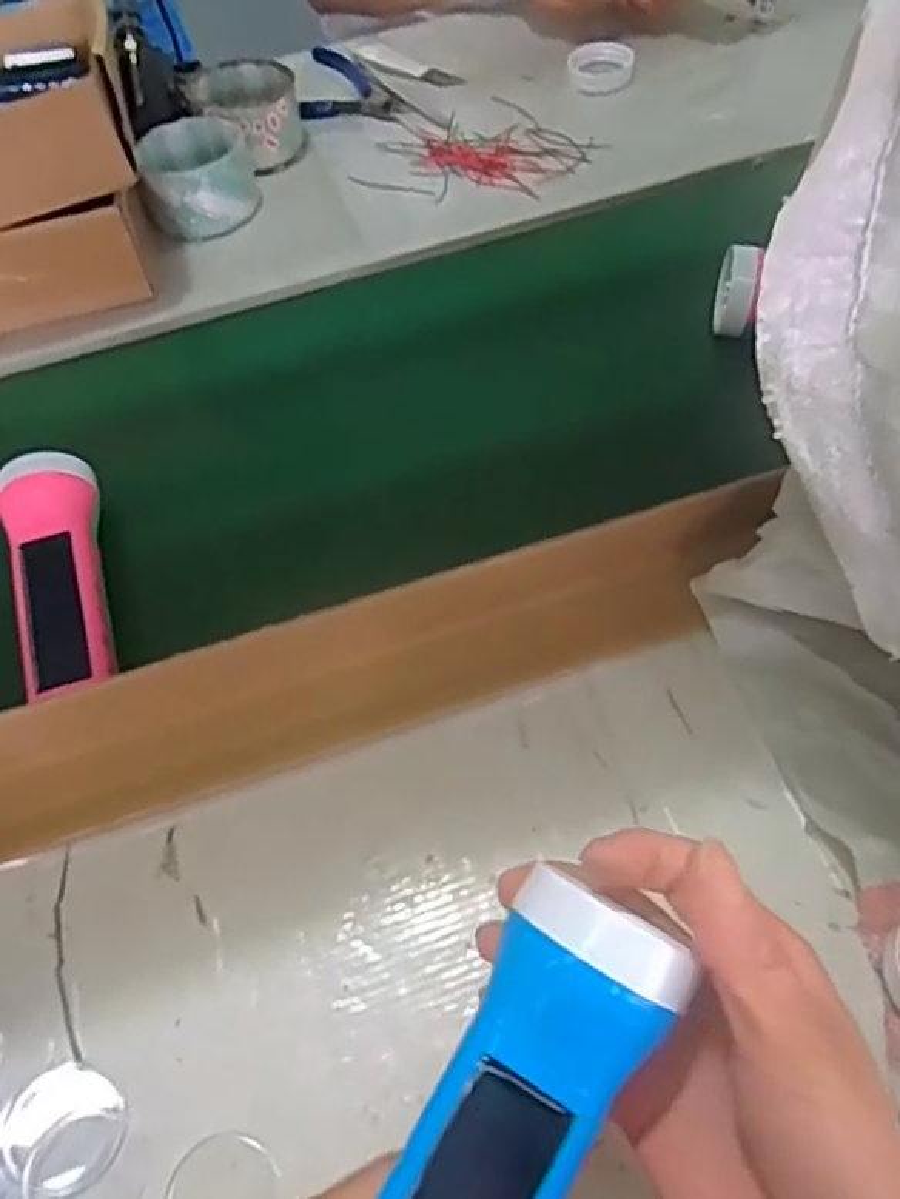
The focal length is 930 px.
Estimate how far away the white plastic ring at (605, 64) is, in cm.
77.1
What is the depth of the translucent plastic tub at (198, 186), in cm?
70.7
